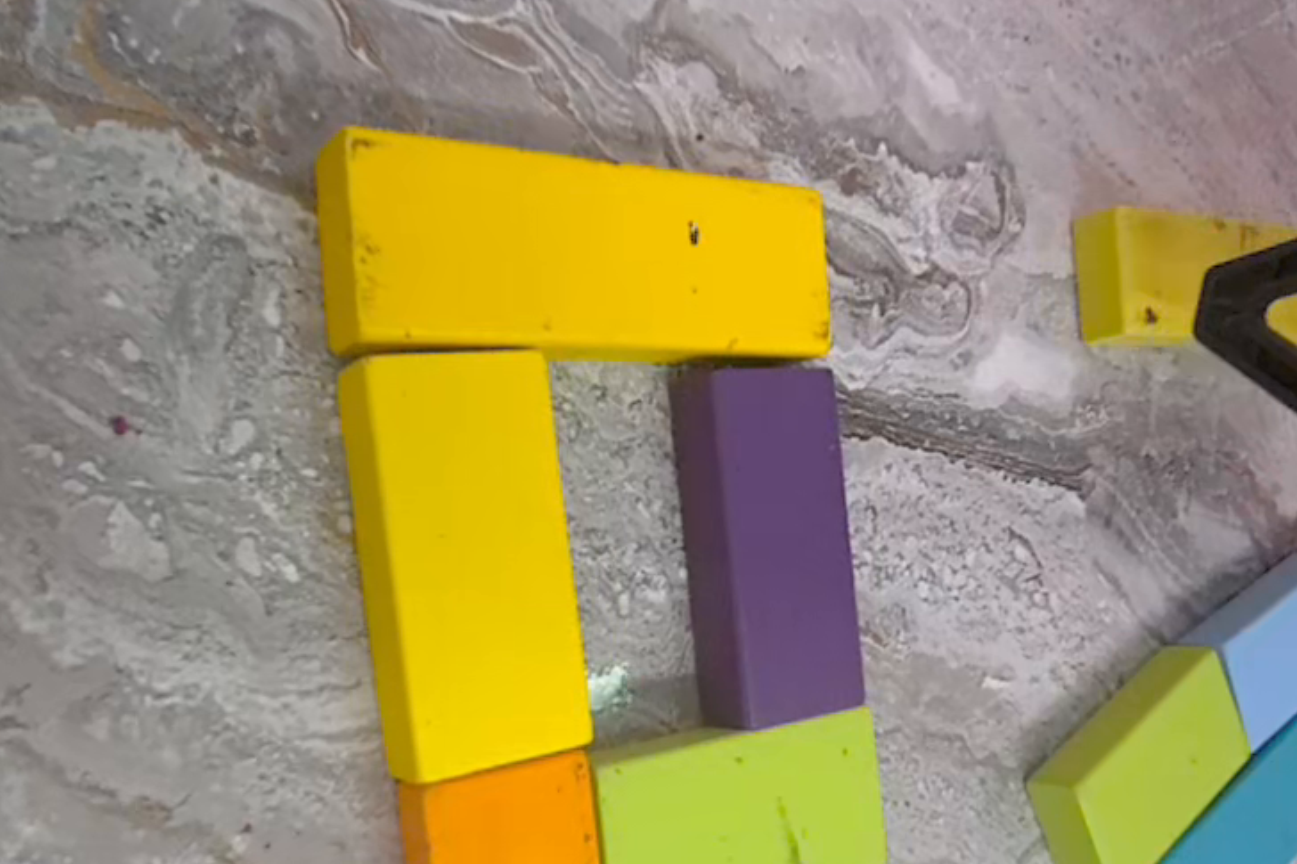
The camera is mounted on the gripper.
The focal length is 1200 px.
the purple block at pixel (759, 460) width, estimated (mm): 31
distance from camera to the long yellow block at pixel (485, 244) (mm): 188
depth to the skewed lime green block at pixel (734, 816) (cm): 21.0
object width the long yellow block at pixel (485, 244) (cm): 3.1
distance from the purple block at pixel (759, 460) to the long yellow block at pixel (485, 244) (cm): 6.0
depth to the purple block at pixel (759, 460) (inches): 8.5
